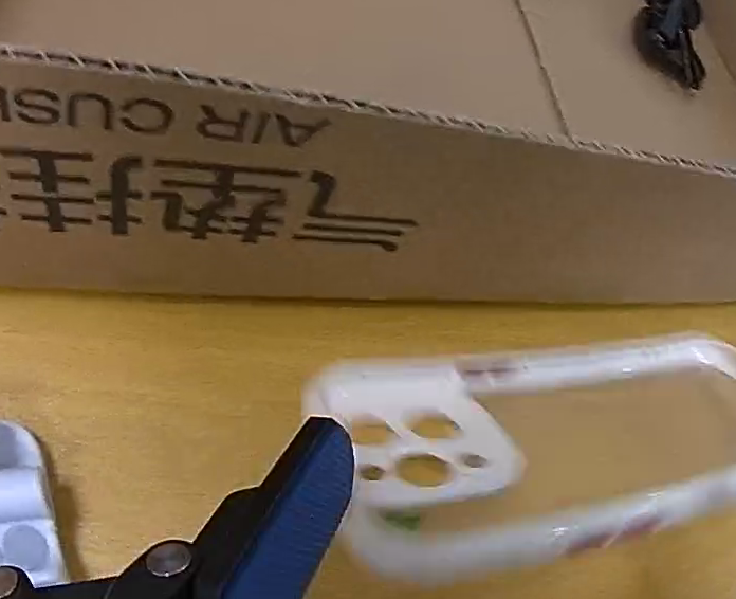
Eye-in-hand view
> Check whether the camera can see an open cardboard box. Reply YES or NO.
YES.
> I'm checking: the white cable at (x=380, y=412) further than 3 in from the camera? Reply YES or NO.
No white cable visible.
